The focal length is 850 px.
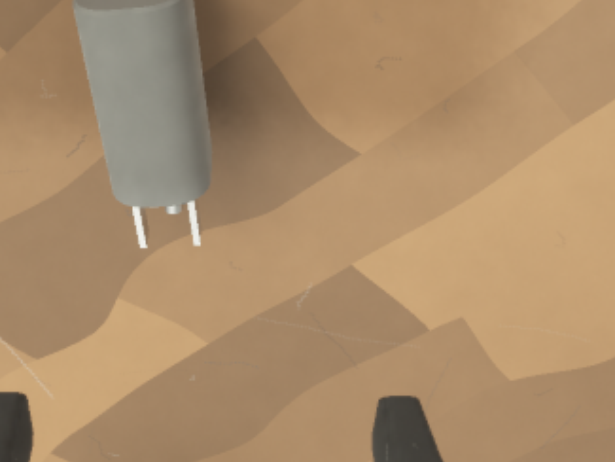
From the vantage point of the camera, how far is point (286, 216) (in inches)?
8.71

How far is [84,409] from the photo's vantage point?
0.267 metres

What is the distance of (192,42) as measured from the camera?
0.165 meters

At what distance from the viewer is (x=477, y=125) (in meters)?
0.207

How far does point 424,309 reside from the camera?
9.69 inches

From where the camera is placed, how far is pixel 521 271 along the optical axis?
23.8cm

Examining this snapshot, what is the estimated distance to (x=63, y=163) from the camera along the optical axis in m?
0.206

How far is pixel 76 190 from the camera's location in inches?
8.33

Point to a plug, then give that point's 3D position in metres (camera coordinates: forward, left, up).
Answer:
(146, 84), at (0.162, 0.032, 0.029)

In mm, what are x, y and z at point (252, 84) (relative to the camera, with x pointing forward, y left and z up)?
(195, 13, 34)
